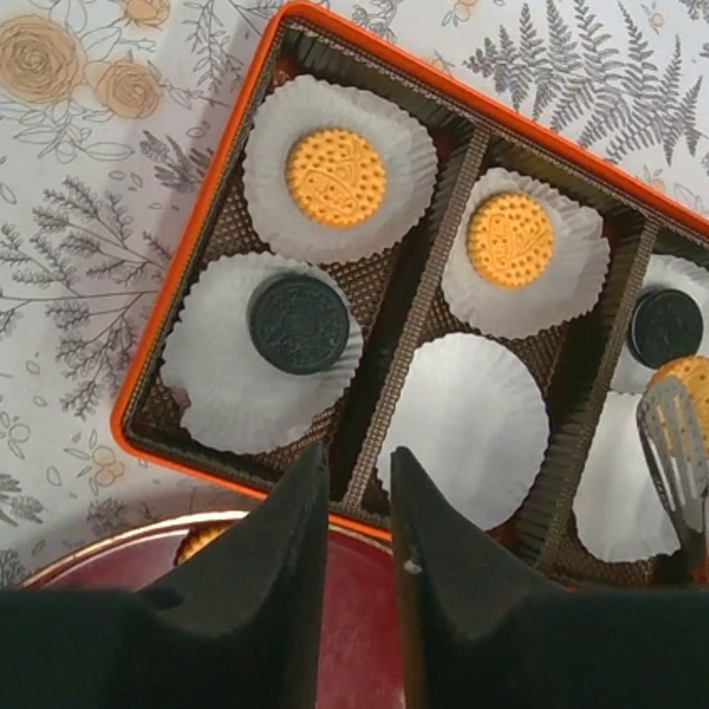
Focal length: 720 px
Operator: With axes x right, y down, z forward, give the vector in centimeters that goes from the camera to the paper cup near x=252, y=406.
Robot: (-5.5, 1.8, 33.2)
